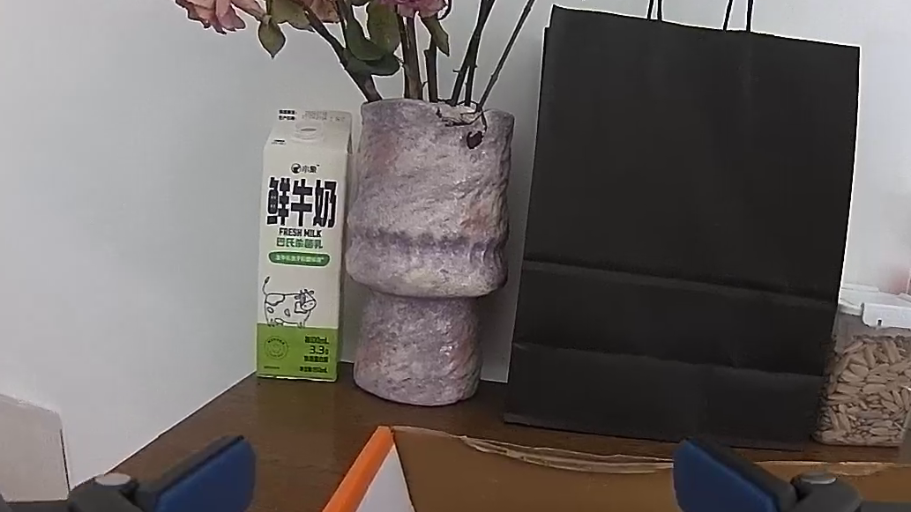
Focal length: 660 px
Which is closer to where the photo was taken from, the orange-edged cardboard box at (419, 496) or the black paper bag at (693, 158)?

The orange-edged cardboard box.

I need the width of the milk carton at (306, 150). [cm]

~7.2 centimeters.

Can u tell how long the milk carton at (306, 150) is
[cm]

~23.4 centimeters.

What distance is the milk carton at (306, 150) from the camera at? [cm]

~53.3 centimeters.

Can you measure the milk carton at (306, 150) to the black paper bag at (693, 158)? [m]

~0.312 meters.

